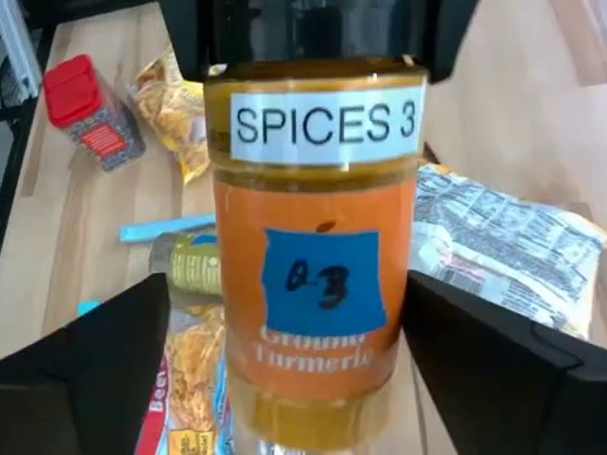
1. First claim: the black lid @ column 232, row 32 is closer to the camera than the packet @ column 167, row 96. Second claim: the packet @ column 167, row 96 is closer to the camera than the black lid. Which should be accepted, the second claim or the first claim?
the first claim
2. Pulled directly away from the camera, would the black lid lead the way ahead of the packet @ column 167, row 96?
no
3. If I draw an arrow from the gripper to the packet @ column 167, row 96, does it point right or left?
left
